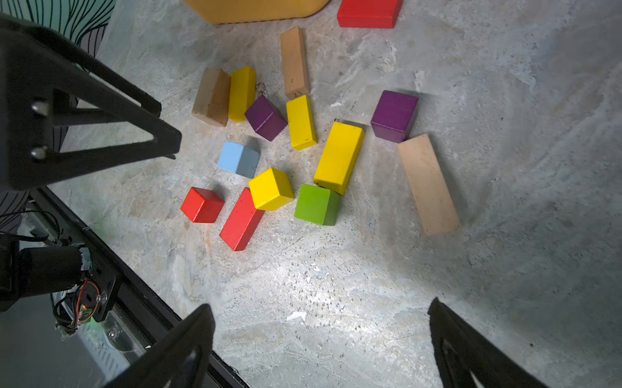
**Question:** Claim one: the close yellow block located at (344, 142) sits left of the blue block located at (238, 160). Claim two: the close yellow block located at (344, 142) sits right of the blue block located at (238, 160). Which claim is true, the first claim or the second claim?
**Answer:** the second claim

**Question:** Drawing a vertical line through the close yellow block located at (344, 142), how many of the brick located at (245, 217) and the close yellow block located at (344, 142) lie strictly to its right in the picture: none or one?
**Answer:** none

